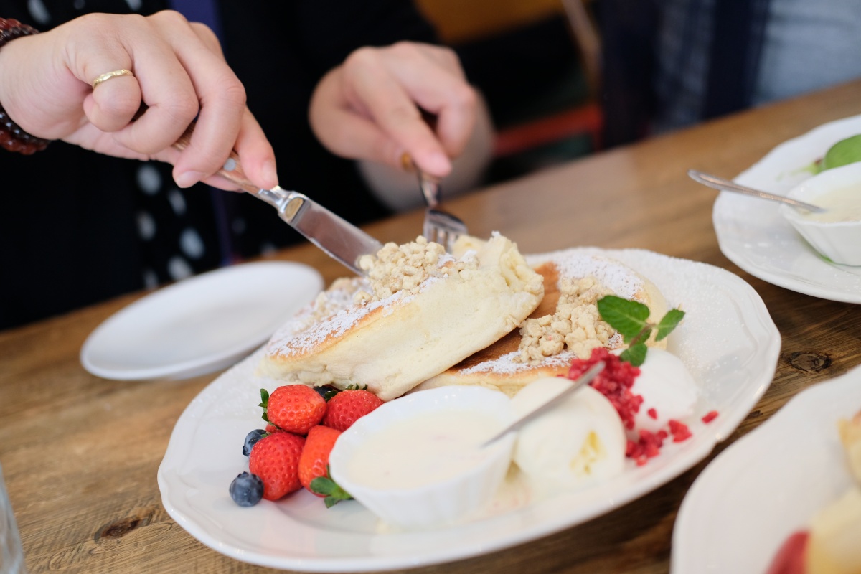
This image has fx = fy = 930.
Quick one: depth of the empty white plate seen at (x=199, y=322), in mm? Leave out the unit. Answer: 647
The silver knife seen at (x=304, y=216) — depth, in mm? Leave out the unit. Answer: 507
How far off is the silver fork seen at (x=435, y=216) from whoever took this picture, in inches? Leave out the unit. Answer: 24
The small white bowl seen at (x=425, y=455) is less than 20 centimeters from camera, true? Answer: no
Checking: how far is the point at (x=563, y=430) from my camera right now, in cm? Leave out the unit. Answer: 36
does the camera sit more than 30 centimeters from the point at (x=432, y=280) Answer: yes
